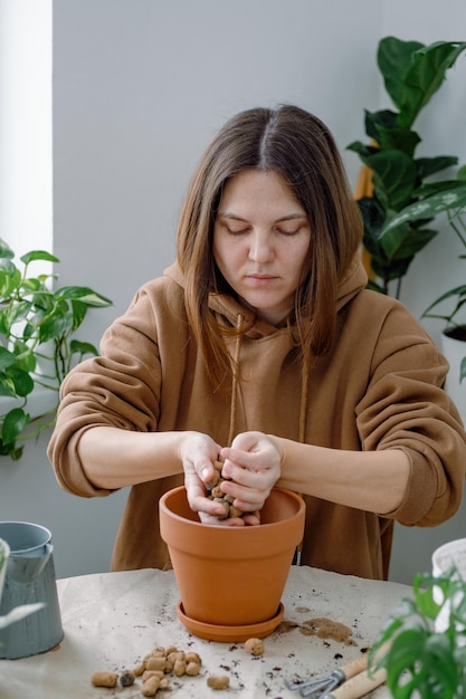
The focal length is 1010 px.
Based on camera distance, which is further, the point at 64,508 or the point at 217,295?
the point at 64,508

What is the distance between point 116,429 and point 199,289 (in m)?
0.26

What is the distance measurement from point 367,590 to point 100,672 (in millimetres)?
440

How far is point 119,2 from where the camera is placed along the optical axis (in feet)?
6.76

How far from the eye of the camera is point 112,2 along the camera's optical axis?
2.05 metres

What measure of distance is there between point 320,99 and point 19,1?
0.87 m

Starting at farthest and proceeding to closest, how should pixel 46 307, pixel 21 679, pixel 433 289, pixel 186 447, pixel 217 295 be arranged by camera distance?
pixel 433 289 > pixel 46 307 > pixel 217 295 > pixel 186 447 > pixel 21 679

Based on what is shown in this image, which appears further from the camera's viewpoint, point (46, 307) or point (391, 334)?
point (46, 307)

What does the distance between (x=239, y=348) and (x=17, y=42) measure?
837mm

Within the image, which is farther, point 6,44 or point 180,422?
point 6,44

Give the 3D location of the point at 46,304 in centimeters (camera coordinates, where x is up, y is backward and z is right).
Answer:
(9, -201, -37)

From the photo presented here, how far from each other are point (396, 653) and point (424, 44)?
6.97 ft

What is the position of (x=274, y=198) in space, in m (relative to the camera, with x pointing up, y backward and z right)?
(0.23, -1.50, 0.06)

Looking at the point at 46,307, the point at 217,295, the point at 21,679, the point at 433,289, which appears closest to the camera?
the point at 21,679

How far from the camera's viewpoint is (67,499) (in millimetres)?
2186

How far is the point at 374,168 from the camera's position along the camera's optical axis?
8.33ft

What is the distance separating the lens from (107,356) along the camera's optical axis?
1.65 meters

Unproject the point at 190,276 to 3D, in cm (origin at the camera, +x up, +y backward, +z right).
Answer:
(12, -160, -7)

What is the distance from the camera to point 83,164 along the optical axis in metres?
2.05

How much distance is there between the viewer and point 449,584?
875 mm

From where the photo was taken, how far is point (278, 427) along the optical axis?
5.48ft

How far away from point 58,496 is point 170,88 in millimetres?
918

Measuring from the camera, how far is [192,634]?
4.14ft
